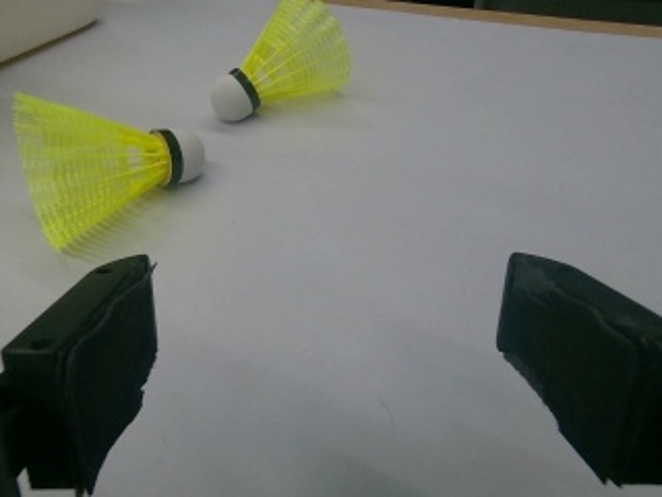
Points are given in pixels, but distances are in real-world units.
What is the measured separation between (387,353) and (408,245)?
0.055 meters

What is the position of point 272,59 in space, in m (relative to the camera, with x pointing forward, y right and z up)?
(0.259, -0.035, 0.110)

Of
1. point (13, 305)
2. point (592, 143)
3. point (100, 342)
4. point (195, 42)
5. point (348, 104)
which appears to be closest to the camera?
point (100, 342)

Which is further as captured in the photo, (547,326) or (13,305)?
(13,305)

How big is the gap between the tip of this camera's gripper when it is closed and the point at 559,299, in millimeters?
51

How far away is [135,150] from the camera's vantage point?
19.9cm

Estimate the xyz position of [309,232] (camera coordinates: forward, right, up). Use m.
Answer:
(0.199, -0.010, 0.007)

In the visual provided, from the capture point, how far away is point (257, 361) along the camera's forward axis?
0.498 ft

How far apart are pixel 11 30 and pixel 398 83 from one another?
0.979 feet

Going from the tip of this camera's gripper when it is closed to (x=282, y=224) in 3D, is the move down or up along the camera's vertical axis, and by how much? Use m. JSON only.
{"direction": "up", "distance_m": 0.019}

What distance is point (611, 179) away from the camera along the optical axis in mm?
235

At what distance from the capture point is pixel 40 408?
59 mm

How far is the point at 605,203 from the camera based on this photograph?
0.724 feet

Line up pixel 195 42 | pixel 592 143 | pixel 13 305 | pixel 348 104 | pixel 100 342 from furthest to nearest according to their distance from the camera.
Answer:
1. pixel 195 42
2. pixel 348 104
3. pixel 592 143
4. pixel 13 305
5. pixel 100 342

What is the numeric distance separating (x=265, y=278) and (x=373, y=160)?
0.098 metres

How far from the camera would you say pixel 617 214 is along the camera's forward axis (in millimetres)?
215

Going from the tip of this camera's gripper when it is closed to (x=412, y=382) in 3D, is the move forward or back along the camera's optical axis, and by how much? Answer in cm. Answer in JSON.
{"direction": "forward", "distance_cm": 3.7}

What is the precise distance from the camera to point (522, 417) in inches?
5.62

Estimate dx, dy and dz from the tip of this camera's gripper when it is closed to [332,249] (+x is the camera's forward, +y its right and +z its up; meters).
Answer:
(0.080, 0.002, 0.008)

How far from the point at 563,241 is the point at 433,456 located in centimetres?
11.6

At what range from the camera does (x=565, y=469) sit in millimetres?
132

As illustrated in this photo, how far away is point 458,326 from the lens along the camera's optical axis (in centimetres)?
16.6

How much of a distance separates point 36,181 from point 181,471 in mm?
130

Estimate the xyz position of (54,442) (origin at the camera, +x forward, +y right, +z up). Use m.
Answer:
(0.060, -0.039, -0.028)

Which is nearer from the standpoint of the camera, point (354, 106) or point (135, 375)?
point (135, 375)

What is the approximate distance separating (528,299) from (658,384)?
0.026 metres

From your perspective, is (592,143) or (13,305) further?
(592,143)
